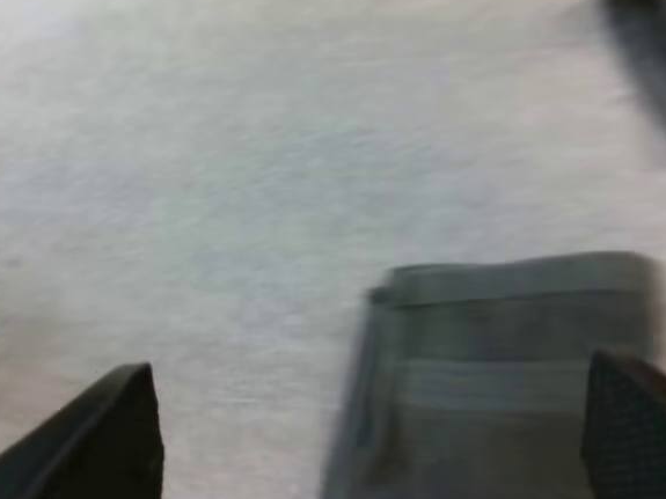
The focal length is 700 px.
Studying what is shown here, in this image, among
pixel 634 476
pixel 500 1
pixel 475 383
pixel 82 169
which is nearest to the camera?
pixel 634 476

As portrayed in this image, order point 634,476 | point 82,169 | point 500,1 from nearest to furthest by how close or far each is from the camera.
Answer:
point 634,476, point 500,1, point 82,169

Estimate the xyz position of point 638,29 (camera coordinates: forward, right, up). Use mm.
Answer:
(382, 163, 118)

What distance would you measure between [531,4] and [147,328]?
30.7 centimetres

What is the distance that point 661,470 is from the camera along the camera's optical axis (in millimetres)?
88

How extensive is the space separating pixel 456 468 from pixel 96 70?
0.41 meters

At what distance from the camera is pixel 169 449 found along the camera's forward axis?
0.41 metres

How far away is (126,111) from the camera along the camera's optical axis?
53.2 cm

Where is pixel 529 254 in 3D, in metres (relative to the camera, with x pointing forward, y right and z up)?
(0.369, 0.102, -0.002)

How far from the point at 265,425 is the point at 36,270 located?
22.8 cm

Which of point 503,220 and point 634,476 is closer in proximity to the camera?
point 634,476

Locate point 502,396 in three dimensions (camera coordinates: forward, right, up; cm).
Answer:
(34.8, 8.3, -7.2)

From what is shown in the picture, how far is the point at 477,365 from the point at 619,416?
0.860ft

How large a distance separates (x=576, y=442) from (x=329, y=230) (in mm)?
179

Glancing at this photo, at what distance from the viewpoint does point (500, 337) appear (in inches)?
14.12

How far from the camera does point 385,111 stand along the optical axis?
437 mm

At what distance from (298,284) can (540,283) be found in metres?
0.14

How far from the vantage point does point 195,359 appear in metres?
0.43

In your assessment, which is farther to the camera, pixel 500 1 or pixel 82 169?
pixel 82 169

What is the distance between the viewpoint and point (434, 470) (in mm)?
348

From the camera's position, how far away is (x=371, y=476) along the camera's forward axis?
0.36 metres

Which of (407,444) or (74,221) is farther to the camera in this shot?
(74,221)

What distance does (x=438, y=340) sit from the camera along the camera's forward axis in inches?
14.60
